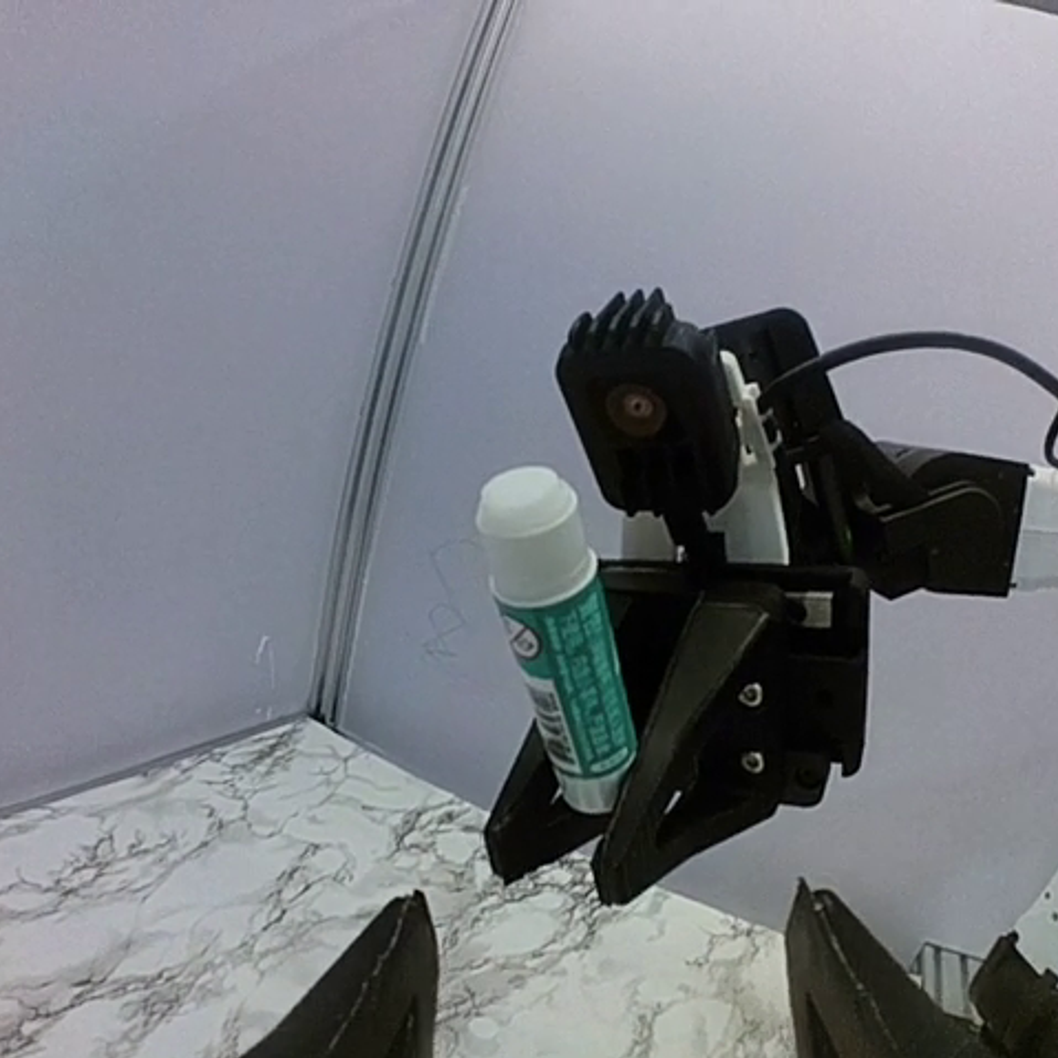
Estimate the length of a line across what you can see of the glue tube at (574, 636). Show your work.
True size ≈ 1.9 cm
Opposite edges: (513, 651), (609, 629)
Size in pixels = √((609 − 513)² + (651 − 629)²) = 98 px
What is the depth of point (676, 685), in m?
0.172
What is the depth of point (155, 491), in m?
0.569
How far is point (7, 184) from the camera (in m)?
0.357
